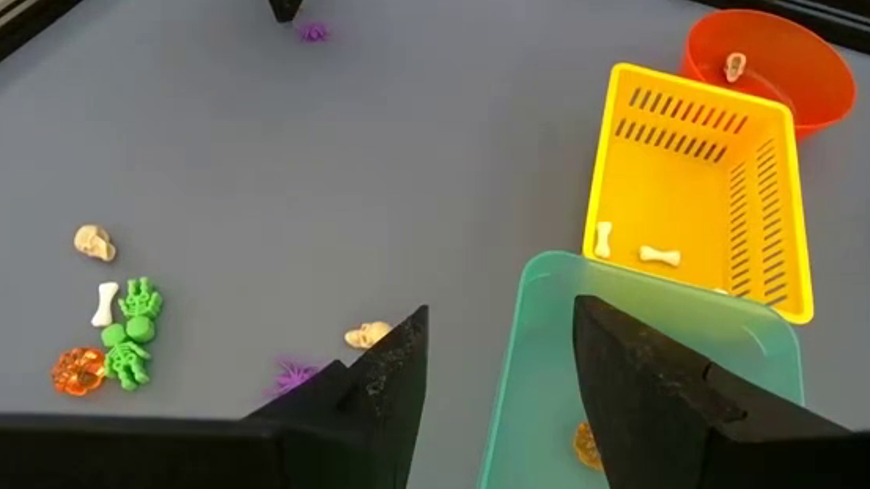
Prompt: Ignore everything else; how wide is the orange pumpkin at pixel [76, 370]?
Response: approximately 2.4 cm

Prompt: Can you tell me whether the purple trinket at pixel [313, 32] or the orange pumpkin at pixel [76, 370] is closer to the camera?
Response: the orange pumpkin

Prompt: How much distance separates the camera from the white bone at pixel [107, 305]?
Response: approximately 26.9 cm

